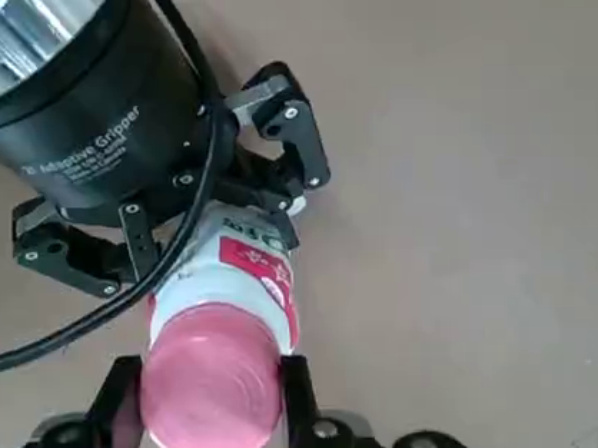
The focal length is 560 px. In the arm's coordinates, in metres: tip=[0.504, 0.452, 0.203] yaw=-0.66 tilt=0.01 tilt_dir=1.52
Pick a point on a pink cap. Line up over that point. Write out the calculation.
Pink cap: at (206, 398)
Going straight down, the gripper lands at: (214, 378)
Gap right in the image ≈ -0.002 m
Gap up in the image ≈ -0.001 m
Image right, in the arm's axes = (cos(yaw), sin(yaw)) = (cos(-0.66), sin(-0.66)) = (0.790, -0.613)
Image up, in the arm's axes = (-sin(yaw), cos(yaw)) = (0.613, 0.790)
Move = gap right · image right + gap up · image up = -0.002 · (0.790, -0.613) + (-0.001) · (0.613, 0.790) = (-0.002, 0.000) m
New position = tip + move = (0.504, 0.452) + (-0.002, 0.000) = (0.502, 0.452) m
Distance to move = √((-0.002)² + 0.000²) = 0.002 m
Lined up to begin with (within 0.02 m)? 0.002 < 0.02, so yes
